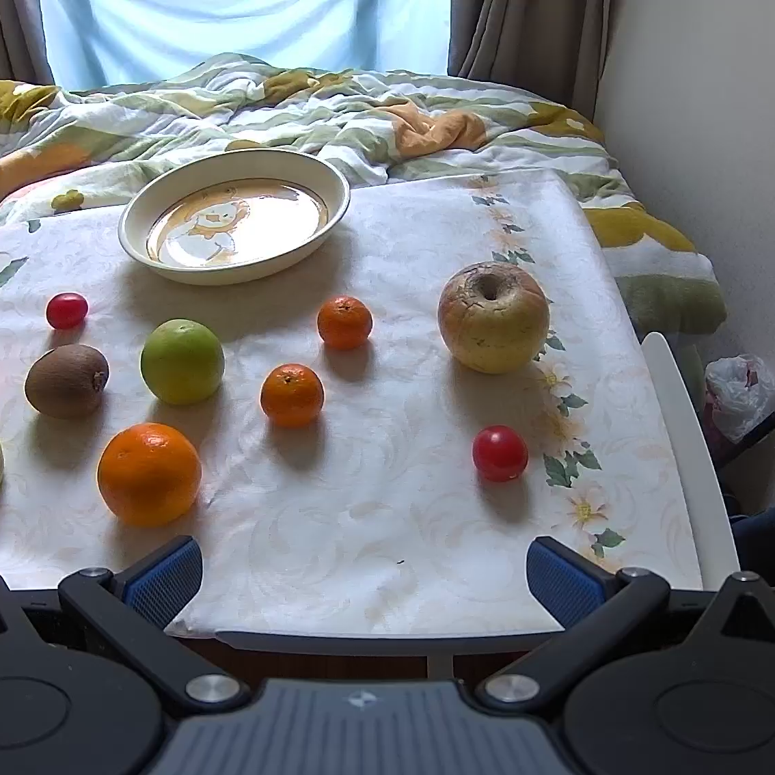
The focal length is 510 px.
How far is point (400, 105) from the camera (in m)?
0.913
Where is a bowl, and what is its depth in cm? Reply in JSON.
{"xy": [229, 217], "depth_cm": 41.2}
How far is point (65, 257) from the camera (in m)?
0.398
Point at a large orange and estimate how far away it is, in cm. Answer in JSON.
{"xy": [150, 470], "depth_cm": 23.5}
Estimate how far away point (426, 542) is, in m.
0.260
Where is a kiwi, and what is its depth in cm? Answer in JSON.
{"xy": [66, 381], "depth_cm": 27.5}
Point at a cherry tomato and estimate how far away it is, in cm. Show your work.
Pixel: (499, 452)
Edge pixels: (500, 425), (500, 481)
Size in pixels = 481 - 425 = 56 px
Actual size ≈ 3.1 cm
Distance from the camera = focal length × actual size / size in pixels = 510 × 3.1 / 56 = 28.2 cm
